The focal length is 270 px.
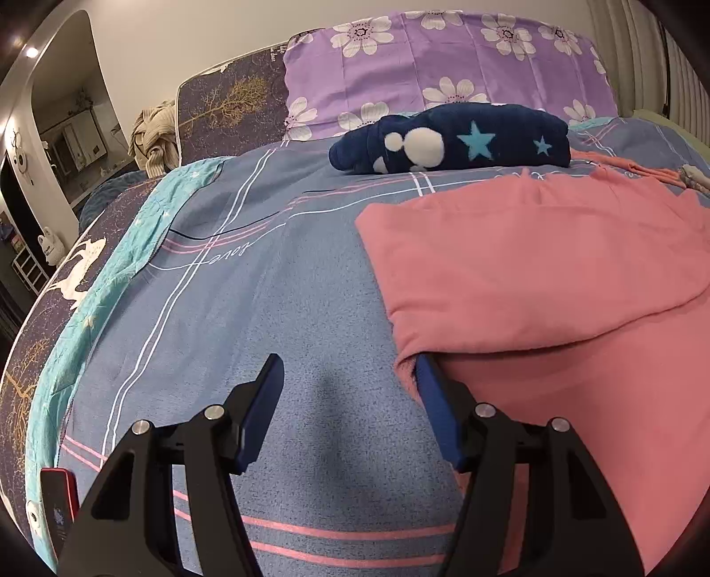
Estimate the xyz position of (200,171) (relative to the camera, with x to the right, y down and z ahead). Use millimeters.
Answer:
(-341, -264, 502)

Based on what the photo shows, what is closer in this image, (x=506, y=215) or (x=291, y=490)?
(x=291, y=490)

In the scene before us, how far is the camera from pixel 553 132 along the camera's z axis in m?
0.238

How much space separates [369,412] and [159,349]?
22.2 centimetres

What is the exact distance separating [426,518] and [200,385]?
169mm

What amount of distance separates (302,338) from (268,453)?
0.242 ft

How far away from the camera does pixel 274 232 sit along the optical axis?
290 mm

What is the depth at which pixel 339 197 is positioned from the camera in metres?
0.300

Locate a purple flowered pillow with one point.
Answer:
(443, 61)

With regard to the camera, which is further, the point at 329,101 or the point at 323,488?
the point at 329,101

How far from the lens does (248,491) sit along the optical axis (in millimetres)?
102

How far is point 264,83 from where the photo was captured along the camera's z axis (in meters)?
0.783

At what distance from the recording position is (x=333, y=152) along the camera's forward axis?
408 millimetres

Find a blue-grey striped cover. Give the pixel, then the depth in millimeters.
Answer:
(249, 310), 206 millimeters

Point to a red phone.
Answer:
(58, 501)

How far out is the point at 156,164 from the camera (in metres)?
0.838

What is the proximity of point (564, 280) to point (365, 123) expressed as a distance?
0.825 metres

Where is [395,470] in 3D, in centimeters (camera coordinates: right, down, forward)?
(1.8, 7.8, 9.7)

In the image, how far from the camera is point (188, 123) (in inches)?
32.34

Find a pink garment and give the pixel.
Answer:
(554, 275)

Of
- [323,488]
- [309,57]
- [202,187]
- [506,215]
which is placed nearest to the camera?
[323,488]
